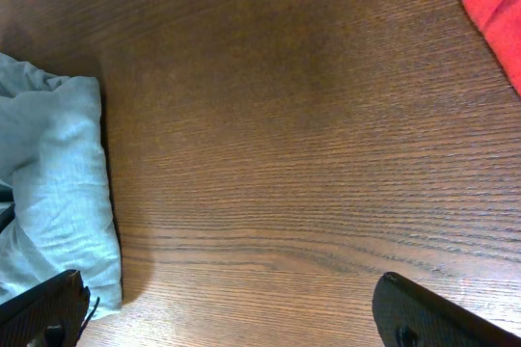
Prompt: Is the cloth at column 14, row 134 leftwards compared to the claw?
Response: Yes.

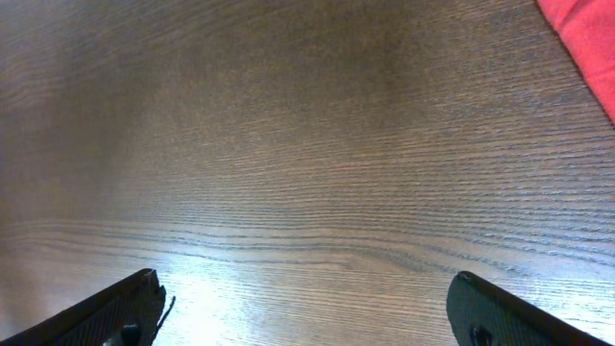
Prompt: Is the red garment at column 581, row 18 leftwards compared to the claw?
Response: No.

